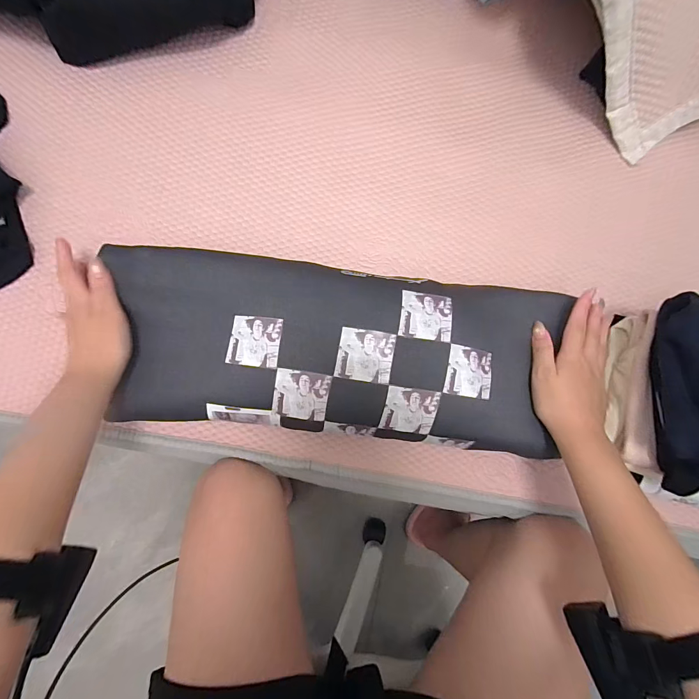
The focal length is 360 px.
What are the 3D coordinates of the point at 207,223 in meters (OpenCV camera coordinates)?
(-0.167, -0.148, 0.421)

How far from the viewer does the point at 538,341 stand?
395mm

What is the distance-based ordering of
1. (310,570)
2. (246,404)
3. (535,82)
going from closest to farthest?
(246,404) → (535,82) → (310,570)

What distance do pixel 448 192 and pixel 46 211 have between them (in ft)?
1.532

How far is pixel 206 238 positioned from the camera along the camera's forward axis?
1.380ft

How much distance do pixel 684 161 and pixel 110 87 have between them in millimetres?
713

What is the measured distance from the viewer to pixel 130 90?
1.387 ft

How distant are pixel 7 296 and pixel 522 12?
703 mm

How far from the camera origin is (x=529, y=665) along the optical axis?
0.339 metres

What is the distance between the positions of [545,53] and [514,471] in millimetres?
527

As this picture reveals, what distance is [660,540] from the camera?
277mm

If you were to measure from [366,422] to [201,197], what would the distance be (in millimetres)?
322

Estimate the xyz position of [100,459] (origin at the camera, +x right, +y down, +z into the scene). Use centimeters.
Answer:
(-50.9, 22.4, 73.2)

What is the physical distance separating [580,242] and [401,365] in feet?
1.005

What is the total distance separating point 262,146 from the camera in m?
0.428

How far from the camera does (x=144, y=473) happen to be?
791 mm

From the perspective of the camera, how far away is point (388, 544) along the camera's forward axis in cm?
80.4

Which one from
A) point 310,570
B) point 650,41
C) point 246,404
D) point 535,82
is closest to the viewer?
point 246,404

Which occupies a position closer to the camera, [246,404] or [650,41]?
[246,404]

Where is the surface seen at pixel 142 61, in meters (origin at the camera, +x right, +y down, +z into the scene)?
(-0.248, -0.345, 0.428)

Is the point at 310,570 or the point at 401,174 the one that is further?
the point at 310,570

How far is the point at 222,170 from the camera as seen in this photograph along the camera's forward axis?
422mm
